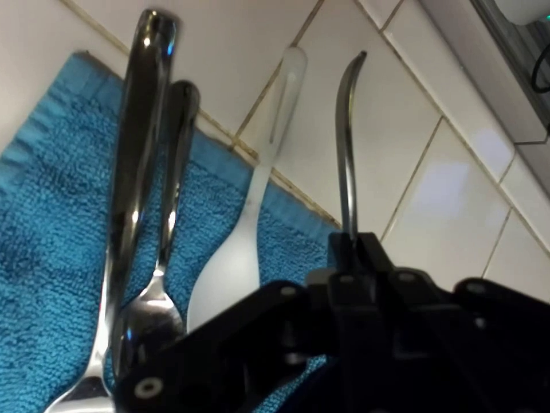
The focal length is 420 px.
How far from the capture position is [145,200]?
0.166 m

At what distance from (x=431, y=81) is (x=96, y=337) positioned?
22.8 cm

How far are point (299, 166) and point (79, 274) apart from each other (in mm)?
111

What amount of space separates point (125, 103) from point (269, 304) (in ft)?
0.323

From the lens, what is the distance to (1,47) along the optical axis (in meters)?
0.143

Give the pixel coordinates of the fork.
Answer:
(346, 154)

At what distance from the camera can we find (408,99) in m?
0.250

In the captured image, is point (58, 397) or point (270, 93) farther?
point (270, 93)

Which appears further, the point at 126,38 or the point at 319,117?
the point at 319,117

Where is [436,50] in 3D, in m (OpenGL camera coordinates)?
(0.099, 0.096, -0.258)

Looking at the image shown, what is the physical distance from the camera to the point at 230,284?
0.627 feet

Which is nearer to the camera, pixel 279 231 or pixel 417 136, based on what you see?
pixel 279 231

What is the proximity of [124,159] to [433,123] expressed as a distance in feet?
0.626

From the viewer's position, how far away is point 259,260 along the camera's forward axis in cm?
20.4

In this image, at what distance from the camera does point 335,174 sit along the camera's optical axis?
0.740 ft

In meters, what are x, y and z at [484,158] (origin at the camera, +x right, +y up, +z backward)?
(0.147, 0.034, -0.294)

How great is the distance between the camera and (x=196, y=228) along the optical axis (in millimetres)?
184

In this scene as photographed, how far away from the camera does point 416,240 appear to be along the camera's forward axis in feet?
0.868

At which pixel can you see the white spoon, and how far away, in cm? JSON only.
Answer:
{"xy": [233, 270], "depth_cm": 19.2}
